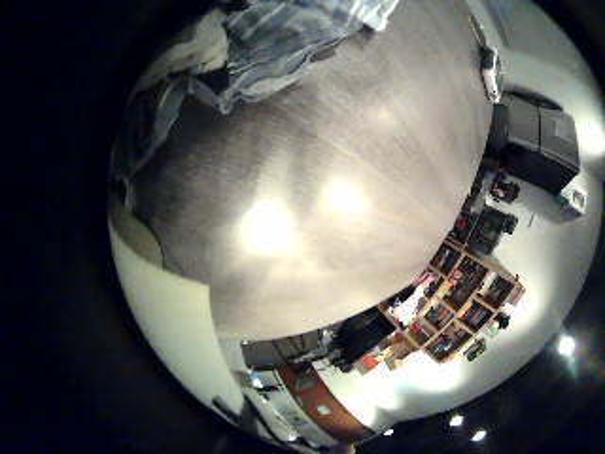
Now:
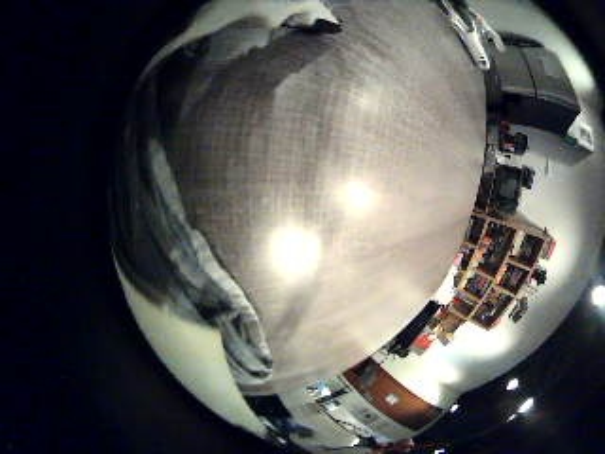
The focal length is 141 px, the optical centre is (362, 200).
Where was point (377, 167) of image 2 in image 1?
[421, 87]
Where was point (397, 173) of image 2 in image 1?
[428, 100]
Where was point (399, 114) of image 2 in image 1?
[435, 77]
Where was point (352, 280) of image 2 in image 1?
[388, 142]
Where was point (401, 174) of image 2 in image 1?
[429, 104]
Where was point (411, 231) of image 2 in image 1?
[425, 150]
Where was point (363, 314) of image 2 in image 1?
[373, 208]
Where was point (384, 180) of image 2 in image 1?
[422, 97]
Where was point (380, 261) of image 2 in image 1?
[405, 150]
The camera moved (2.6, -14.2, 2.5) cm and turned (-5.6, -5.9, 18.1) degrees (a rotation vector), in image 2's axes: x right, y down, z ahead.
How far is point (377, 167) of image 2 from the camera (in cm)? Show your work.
In image 1: (421, 87)
Lens distortion: too large to triangulate
Depth ~ 8.9 cm
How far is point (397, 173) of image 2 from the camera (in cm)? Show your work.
In image 1: (428, 100)
Lens distortion: too large to triangulate
Depth ~ 10.3 cm
